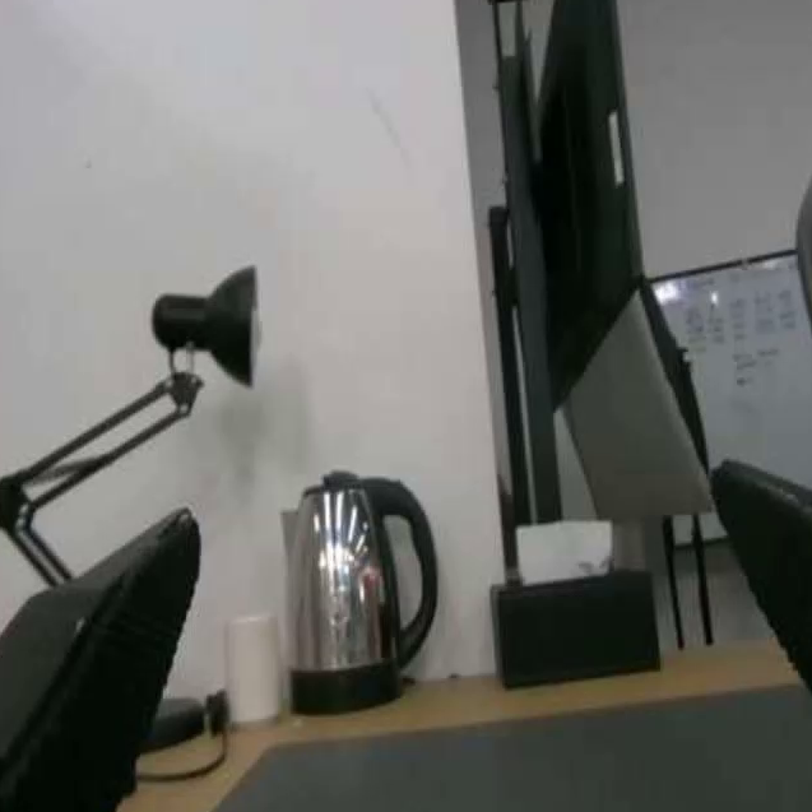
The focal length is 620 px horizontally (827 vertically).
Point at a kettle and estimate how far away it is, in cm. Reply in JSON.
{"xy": [351, 645], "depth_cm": 76.9}
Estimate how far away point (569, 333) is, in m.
1.07
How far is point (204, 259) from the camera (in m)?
0.99
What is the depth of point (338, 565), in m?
0.78
